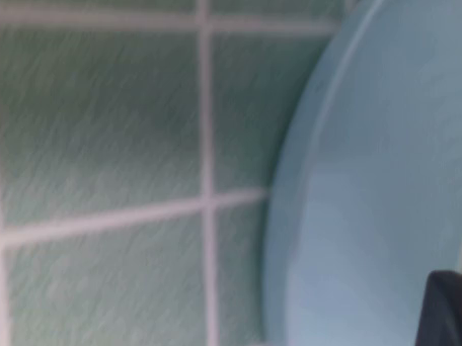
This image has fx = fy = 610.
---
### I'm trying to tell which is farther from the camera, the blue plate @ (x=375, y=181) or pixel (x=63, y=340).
blue plate @ (x=375, y=181)

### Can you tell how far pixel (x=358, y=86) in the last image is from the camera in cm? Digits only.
18.1

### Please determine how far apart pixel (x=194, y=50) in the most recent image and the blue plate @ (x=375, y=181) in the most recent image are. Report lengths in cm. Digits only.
7.1

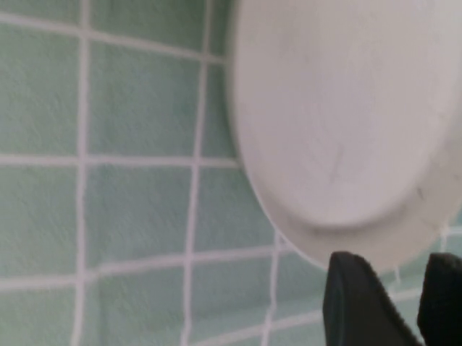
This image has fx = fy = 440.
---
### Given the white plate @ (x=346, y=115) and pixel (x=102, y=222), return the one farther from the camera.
white plate @ (x=346, y=115)

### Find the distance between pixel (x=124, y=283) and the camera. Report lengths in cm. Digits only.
20.2

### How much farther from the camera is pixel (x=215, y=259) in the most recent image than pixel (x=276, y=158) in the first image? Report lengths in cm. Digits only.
5.1

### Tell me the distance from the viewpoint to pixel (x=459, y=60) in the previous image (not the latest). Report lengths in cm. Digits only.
20.6

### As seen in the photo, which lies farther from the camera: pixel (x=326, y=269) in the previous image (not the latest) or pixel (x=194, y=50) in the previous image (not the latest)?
pixel (x=326, y=269) in the previous image (not the latest)

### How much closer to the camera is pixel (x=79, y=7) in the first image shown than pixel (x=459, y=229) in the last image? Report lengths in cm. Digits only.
16.6

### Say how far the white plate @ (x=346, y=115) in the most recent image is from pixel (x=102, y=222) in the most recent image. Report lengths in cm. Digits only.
13.5

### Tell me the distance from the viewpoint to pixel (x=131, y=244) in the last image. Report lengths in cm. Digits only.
20.0

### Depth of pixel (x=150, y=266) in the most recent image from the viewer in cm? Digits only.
20.6

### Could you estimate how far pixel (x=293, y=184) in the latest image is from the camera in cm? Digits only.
22.7

